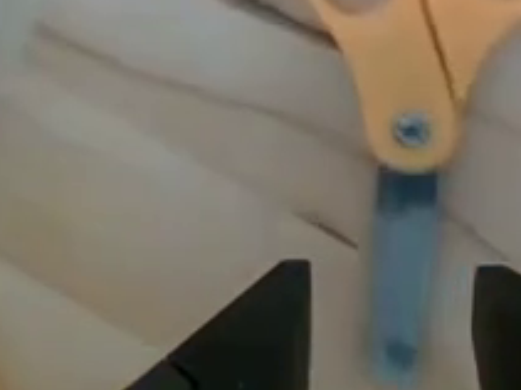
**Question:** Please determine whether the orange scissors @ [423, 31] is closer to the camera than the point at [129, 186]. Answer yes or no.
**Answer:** yes

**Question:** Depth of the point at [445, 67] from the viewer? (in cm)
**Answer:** Estimated at 15.1 cm.

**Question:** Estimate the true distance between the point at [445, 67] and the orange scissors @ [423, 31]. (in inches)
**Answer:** My estimate is 0.3 in.

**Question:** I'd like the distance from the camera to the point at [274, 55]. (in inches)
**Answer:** 6.4 in or so.

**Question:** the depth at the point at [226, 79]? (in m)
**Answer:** It's roughly 0.167 m from the lens.

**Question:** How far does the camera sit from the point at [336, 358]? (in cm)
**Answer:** Maybe 17.6 cm.

